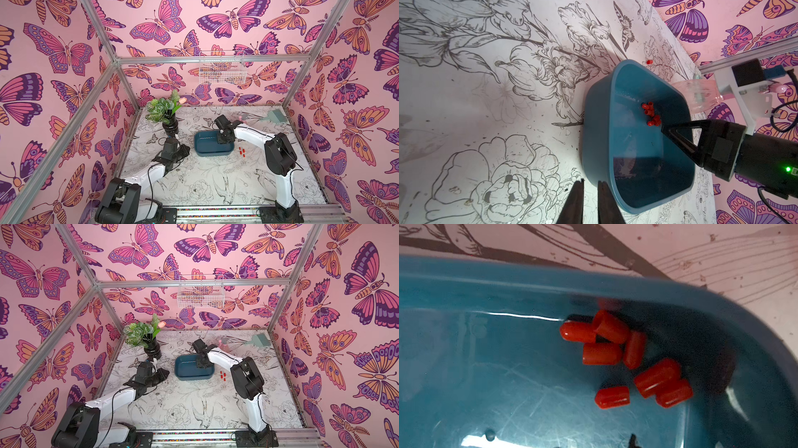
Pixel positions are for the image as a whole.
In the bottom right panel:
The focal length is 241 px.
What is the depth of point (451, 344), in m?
0.129
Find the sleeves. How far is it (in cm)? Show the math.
Location: (602, 353)
Edges: (582, 353), (622, 353)
Span in pixels = 622 - 582 = 40 px
Physical span ≈ 2.0 cm
Depth = focal length × physical span / span in pixels = 241 × 2.0 / 40 = 12.1 cm
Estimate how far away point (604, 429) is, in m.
0.133
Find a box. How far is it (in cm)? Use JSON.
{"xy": [519, 274], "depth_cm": 6.3}
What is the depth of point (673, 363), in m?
0.121
